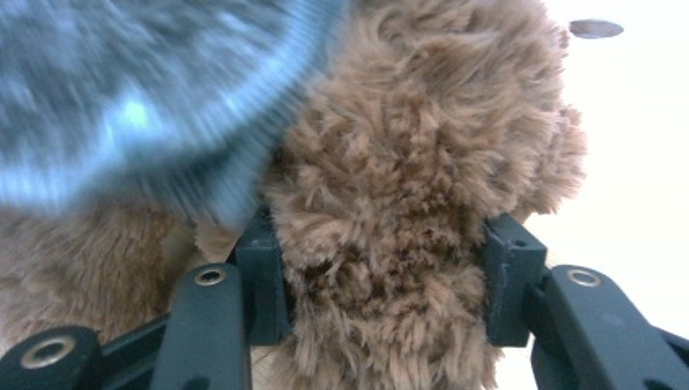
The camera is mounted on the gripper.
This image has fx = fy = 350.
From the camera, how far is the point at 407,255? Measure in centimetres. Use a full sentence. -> The point at 407,255 appears at a camera distance of 7.6 centimetres.
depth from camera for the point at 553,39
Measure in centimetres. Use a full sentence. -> Relative to the camera, the point at 553,39 sits at a depth of 7.6 centimetres.
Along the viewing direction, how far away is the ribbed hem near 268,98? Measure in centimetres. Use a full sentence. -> The ribbed hem near 268,98 appears at a camera distance of 7.7 centimetres.
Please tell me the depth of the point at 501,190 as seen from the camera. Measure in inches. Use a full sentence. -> The estimated depth of the point at 501,190 from the camera is 3.1 inches.
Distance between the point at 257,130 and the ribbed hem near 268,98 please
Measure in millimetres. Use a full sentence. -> The point at 257,130 and the ribbed hem near 268,98 sit about 7 millimetres from each other.
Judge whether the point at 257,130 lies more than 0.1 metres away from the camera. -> no
